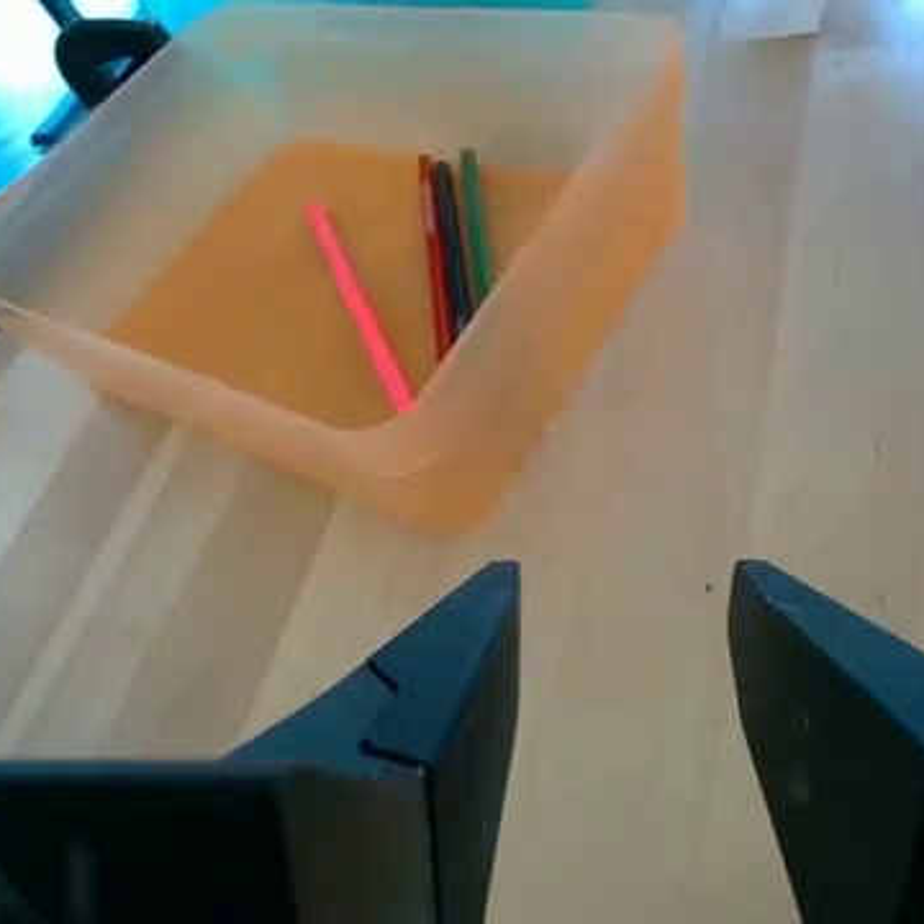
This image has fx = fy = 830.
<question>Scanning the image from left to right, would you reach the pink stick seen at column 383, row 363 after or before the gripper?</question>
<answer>Before</answer>
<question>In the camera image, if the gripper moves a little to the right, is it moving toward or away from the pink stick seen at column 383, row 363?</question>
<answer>Away from</answer>
